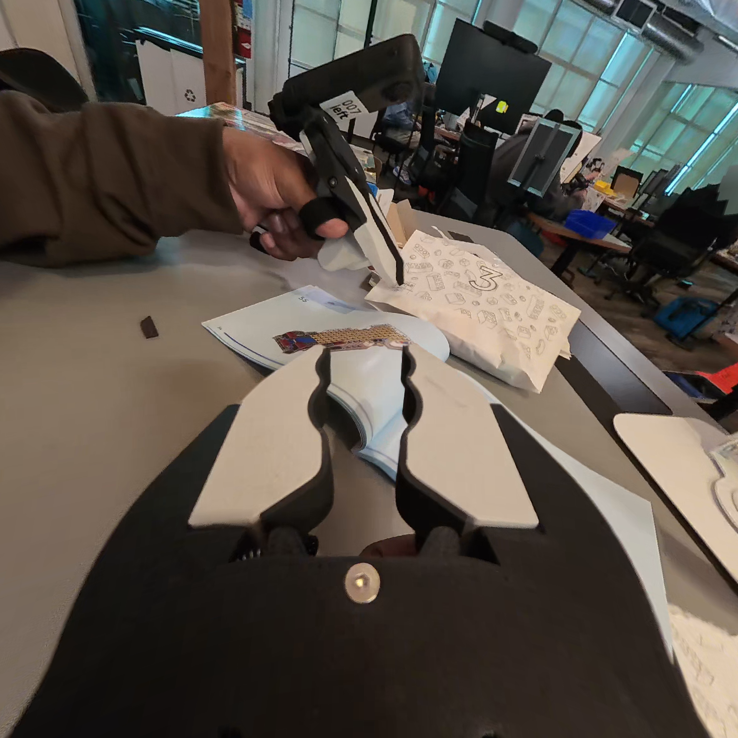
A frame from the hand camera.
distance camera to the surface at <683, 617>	0.183 m
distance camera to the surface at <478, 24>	4.962 m
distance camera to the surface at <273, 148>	0.258 m
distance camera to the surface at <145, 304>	0.252 m
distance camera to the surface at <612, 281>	3.804 m
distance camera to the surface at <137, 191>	0.248 m
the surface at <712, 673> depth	0.165 m
